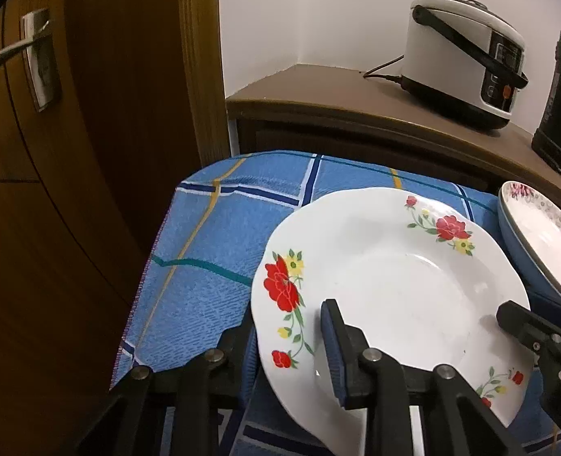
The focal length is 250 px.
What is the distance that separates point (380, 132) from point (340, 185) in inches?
4.45

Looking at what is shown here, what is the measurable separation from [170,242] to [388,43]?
2.135 ft

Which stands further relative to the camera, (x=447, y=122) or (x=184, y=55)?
(x=447, y=122)

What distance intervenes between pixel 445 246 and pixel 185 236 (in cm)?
19.7

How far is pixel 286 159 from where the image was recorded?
0.795ft

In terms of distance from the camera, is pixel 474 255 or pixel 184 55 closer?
pixel 474 255

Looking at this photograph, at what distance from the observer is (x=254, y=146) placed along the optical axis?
332 millimetres

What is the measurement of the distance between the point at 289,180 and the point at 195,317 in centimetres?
13.4

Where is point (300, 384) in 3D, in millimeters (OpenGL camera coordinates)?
(8, -62, -85)

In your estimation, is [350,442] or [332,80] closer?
[350,442]

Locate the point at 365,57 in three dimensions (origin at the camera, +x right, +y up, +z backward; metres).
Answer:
(0.210, 0.440, -0.505)

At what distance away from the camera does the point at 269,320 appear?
0.337 ft

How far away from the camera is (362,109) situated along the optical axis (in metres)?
0.260

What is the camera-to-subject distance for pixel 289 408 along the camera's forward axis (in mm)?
74

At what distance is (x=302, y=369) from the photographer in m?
0.092

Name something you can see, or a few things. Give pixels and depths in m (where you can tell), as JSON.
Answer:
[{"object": "rice cooker", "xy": [466, 61]}, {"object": "blue checked cloth", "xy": [206, 223], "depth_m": 0.187}, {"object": "red-flowered plate", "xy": [389, 272], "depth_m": 0.148}]

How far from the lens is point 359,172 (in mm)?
227

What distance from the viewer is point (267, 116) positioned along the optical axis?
290 millimetres
